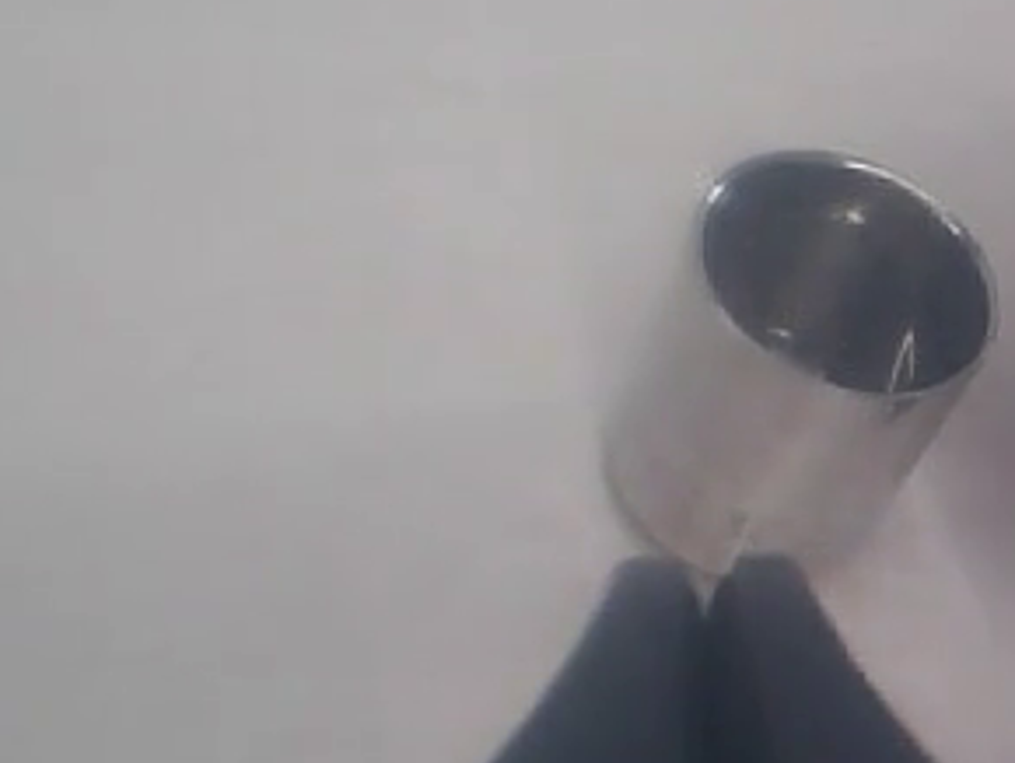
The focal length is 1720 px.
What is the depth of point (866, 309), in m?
0.381
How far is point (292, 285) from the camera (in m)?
0.429
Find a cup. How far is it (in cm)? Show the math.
Position in the image: (820, 334)
Endpoints: (658, 314), (932, 429)
Size in the image = √((932 − 658)² + (429 − 314)²) = 297 px
Actual size ≈ 6.1 cm
Distance from the camera = focal length × actual size / size in the image = 1720 × 6.1 / 297 = 35.3 cm
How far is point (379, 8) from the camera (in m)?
0.513
